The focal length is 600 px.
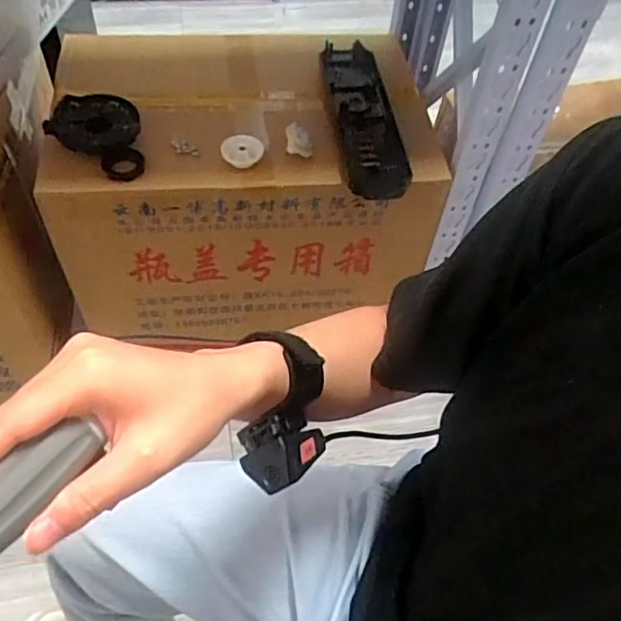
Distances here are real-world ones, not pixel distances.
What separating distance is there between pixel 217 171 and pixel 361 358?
1.617 ft

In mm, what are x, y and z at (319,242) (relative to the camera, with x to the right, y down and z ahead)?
(13, -106, 941)

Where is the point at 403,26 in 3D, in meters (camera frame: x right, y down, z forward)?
(0.161, -0.491, 1.044)

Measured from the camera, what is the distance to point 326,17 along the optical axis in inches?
78.71

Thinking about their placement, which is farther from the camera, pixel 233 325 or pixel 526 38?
pixel 233 325

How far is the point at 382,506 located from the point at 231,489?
0.512ft

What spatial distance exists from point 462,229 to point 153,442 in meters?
0.793

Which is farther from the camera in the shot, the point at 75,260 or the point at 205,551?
the point at 75,260

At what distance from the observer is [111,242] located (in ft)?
3.011

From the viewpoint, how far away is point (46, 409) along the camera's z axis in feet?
0.836

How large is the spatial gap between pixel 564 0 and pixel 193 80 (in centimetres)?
55.3

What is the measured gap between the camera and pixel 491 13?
39.55 inches

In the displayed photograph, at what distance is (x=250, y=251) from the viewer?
3.094 feet

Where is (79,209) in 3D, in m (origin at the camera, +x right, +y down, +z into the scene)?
(-0.326, -0.143, 0.854)

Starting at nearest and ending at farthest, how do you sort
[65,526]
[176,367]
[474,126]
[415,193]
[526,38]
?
[65,526], [176,367], [526,38], [474,126], [415,193]

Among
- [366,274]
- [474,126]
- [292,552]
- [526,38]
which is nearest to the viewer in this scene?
[292,552]

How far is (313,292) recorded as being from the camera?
3.457 ft

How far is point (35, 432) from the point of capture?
254 mm

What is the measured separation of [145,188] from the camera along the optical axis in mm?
819

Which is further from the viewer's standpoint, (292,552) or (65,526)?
(292,552)

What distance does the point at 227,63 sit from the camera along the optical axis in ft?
3.101

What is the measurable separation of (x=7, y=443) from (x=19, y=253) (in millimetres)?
759
